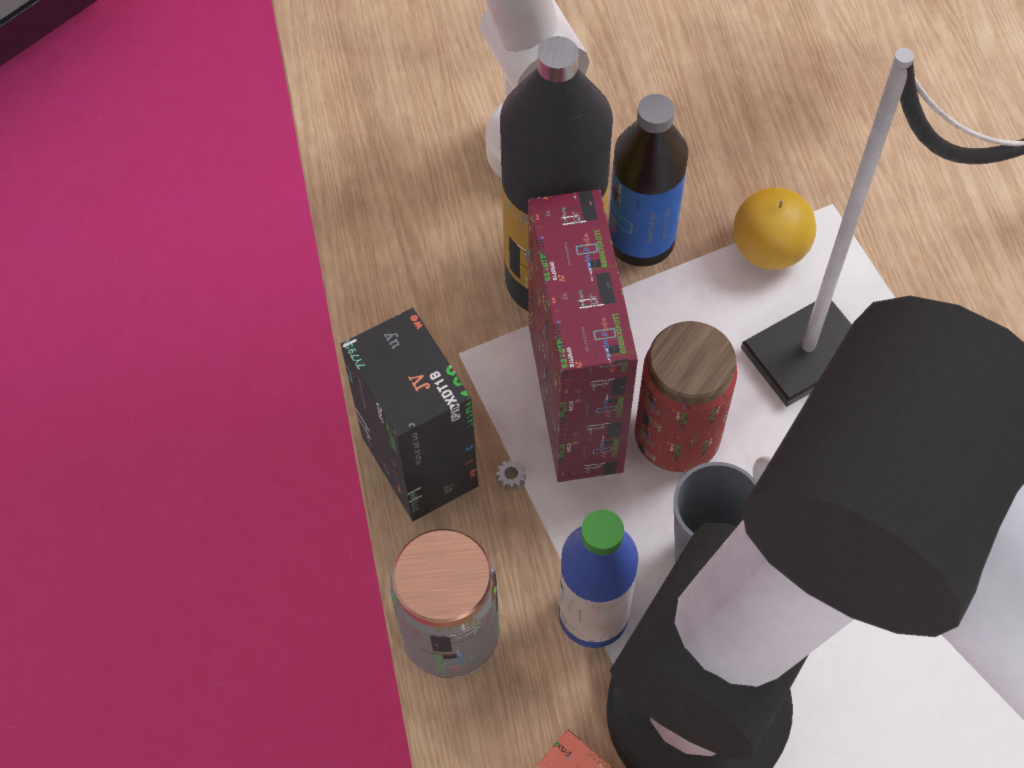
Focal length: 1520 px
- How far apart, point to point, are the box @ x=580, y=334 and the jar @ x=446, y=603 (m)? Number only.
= 0.22
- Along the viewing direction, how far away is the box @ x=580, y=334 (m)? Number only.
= 1.13
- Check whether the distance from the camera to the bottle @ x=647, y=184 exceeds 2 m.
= No.
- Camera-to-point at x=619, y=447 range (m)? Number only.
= 1.25
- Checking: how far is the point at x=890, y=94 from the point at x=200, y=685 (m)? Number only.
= 1.45
